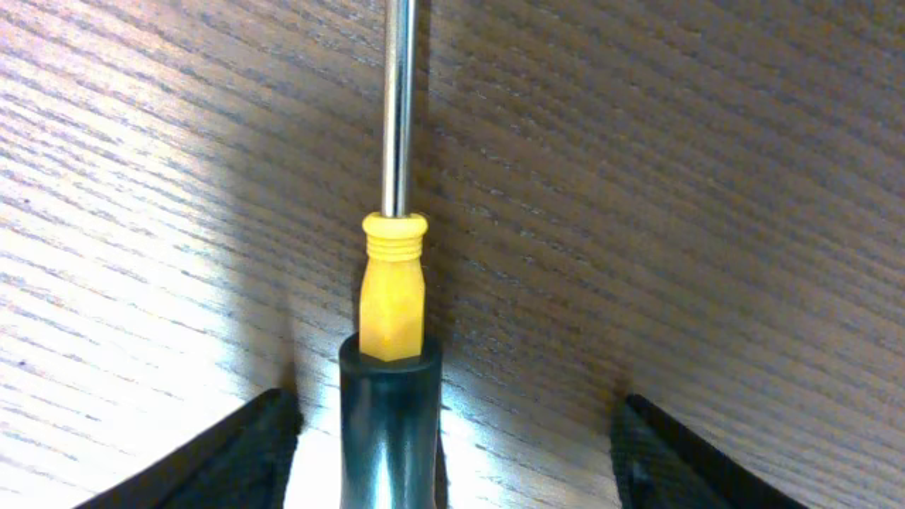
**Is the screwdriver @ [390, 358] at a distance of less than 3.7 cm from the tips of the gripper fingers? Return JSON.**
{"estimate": true}

